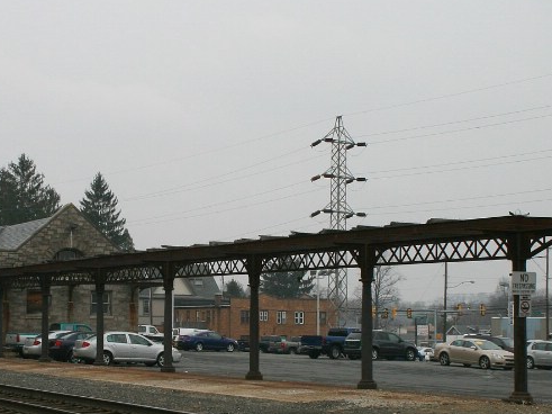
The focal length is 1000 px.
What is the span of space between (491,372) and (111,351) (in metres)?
17.1

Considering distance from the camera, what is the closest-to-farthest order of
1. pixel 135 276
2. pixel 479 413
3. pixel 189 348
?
1. pixel 479 413
2. pixel 135 276
3. pixel 189 348

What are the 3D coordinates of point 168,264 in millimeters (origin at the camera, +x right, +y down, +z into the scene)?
(-4112, 2210, 37879)

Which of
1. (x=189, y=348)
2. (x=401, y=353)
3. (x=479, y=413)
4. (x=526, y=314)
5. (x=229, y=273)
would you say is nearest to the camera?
(x=479, y=413)

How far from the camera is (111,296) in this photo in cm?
6676

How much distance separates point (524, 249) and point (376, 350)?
33684 mm

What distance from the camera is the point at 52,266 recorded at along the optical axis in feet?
143

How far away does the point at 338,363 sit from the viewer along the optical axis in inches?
2087

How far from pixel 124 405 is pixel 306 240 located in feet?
39.9

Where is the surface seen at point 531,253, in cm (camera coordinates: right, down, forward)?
(637, 119, 2597)

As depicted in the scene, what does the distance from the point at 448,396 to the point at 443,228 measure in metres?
4.43

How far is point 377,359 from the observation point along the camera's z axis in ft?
194

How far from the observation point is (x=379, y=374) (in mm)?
41668

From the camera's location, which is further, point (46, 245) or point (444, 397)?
point (46, 245)

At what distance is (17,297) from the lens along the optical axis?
2400 inches

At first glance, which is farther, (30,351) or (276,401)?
(30,351)

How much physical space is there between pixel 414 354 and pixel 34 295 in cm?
2367

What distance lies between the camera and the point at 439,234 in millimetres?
27251

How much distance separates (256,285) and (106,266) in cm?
1037

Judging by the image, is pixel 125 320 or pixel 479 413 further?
pixel 125 320

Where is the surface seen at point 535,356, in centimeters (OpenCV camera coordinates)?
(1244, 722, 4969)

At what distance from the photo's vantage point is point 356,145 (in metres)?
61.7

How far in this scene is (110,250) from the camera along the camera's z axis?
66.6 m
